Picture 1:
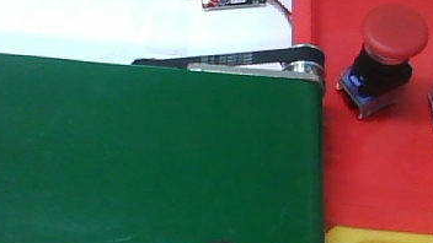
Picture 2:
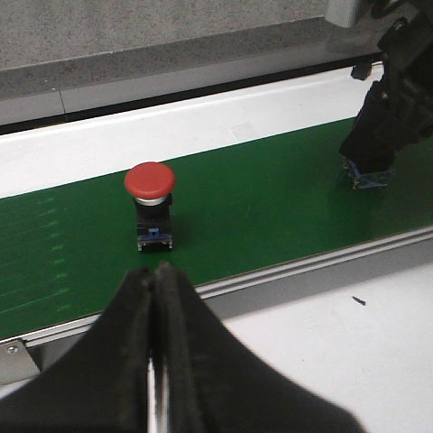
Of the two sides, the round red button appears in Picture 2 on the left.
